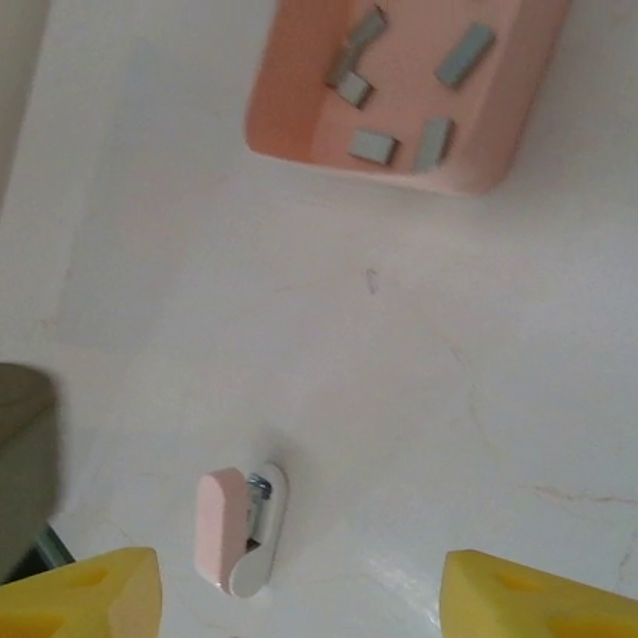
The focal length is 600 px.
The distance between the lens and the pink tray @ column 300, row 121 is 31.0 centimetres.
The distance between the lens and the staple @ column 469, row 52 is 25.3 centimetres.
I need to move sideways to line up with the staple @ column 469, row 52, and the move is 7.2 centimetres to the right.
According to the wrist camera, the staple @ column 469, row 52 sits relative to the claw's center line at 7.8 centimetres up.
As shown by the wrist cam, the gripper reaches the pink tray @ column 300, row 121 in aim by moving up.
